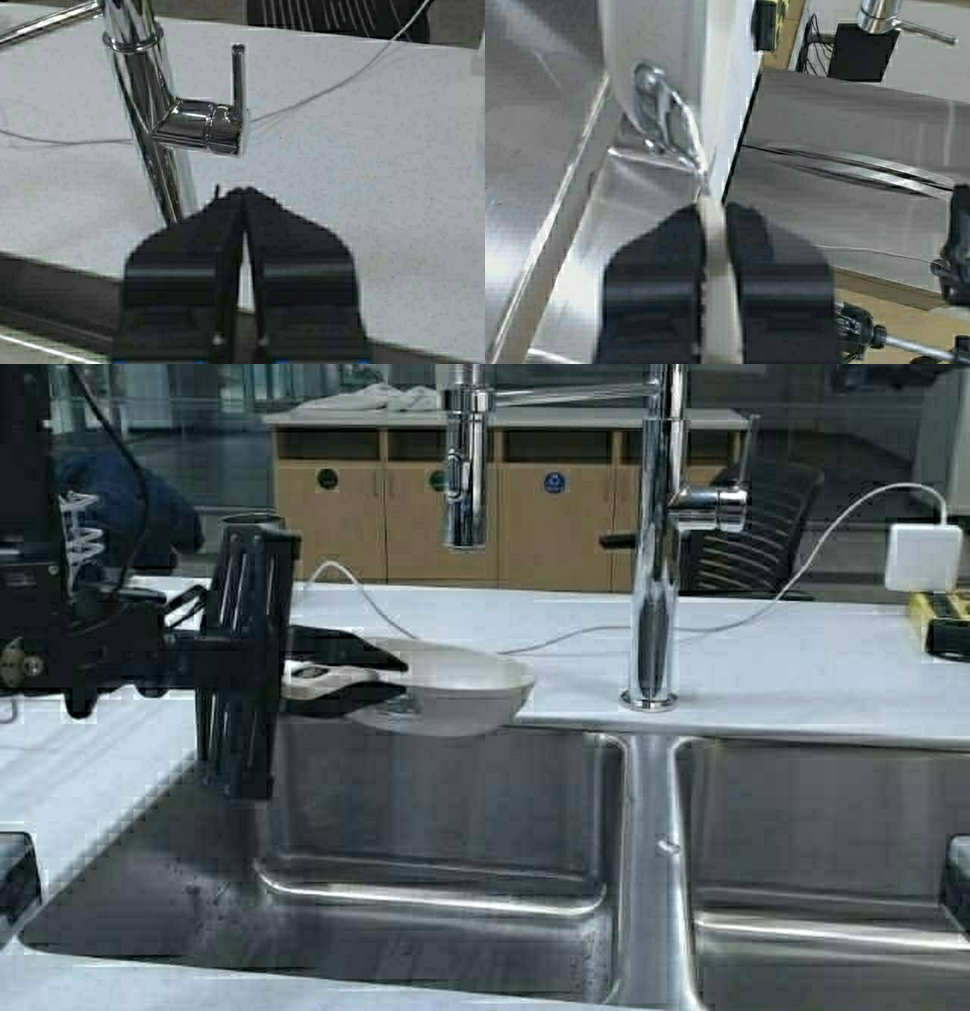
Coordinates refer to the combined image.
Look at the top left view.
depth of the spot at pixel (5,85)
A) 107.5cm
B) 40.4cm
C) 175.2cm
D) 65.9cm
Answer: D)
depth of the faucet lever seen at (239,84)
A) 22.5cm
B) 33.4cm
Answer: B)
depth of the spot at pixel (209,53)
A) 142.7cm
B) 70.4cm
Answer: B)
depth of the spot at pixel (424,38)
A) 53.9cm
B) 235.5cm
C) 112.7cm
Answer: C)
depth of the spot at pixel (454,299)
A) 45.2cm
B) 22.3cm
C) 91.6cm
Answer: A)
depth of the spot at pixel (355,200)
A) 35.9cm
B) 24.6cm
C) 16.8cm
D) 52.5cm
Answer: D)
